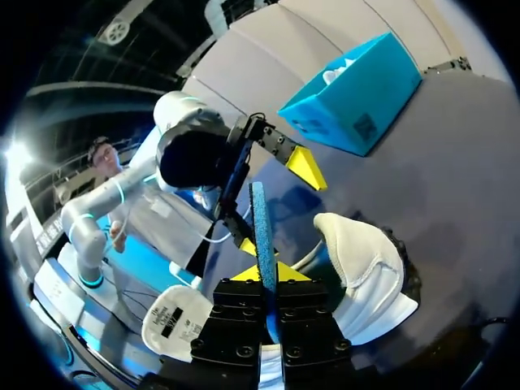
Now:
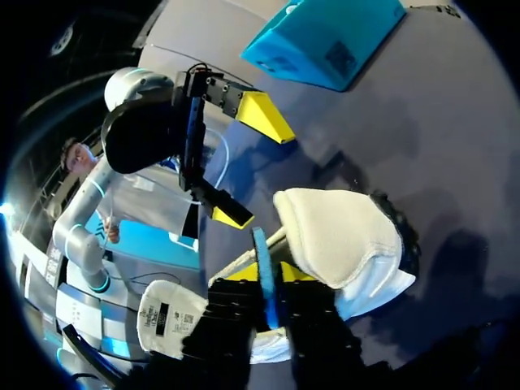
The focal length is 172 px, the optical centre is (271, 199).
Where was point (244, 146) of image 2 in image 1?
[270, 197]
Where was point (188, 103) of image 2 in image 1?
[242, 143]
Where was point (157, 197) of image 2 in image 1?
[169, 225]
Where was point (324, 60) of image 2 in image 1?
[352, 129]
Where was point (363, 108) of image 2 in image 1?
[381, 172]
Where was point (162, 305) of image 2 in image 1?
[177, 309]
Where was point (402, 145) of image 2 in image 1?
[410, 202]
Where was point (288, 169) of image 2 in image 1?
[310, 222]
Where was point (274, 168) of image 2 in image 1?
[294, 221]
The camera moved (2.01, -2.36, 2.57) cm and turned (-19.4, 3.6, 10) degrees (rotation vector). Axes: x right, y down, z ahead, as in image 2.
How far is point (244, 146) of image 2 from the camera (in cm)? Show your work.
Match in image 1: (270, 197)
Lens distortion: small
Corrected for the turn = (270, 197) rotated by (19.4, -3.6, -10) degrees = (253, 138)
Shift in x = 253 - 244 = 9 px, too small to triangulate
Estimated depth ≈ 47.6 cm
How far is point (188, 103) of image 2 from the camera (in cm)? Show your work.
Match in image 1: (242, 143)
Lens distortion: too large to triangulate
Estimated depth ≈ 12.3 cm
